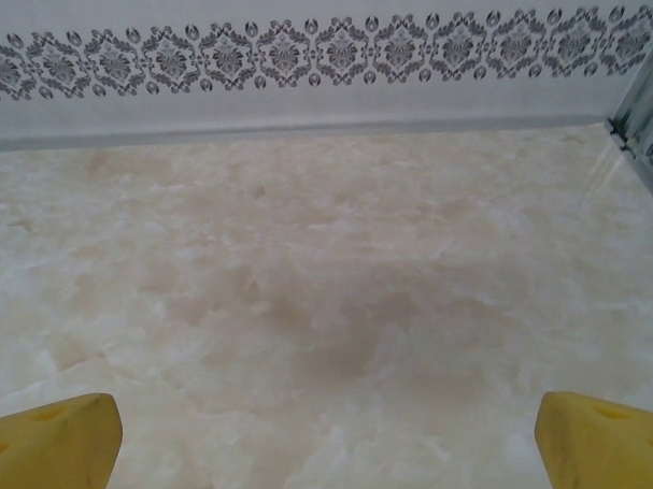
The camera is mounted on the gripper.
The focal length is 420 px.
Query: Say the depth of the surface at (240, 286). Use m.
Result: 0.345 meters
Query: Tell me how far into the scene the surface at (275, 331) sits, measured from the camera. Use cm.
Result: 31.8 centimeters
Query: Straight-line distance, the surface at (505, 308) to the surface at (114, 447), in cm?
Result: 29.6 centimeters
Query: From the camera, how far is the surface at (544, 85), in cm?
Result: 47.3 centimeters
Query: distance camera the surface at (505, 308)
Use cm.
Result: 32.3 centimeters
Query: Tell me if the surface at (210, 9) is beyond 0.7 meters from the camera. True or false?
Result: false
